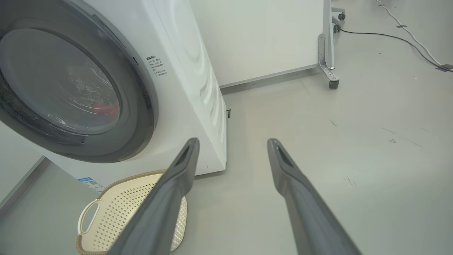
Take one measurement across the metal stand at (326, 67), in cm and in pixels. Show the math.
Real size ≈ 26.1 cm
Opposite edges: (318, 42), (333, 89)
Apparent size = √((333 − 318)² + (89 − 42)²) = 49 px
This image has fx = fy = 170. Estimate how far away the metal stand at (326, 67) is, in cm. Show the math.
Depth = focal length × real size / apparent size = 170 × 26.1 / 49 = 90.6 cm
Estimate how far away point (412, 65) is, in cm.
82.4
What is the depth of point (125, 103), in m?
0.43
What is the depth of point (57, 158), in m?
0.57
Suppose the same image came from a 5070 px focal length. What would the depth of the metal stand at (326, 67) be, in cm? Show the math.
Depth = focal length × real size / apparent size = 5070 × 26.1 / 49 = 2700.6 cm
